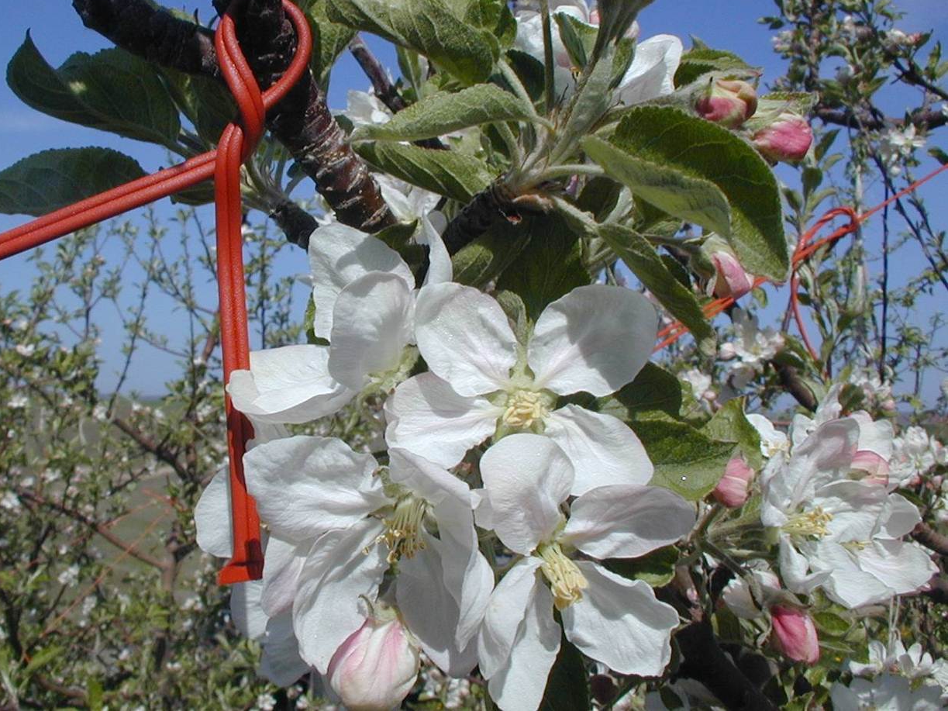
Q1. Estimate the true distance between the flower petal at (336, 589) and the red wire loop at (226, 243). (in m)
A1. About 0.064 m

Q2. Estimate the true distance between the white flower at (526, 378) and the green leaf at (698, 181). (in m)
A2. About 0.055 m

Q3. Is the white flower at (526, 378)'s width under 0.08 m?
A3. Yep

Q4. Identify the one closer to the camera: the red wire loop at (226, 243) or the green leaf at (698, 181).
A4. The green leaf

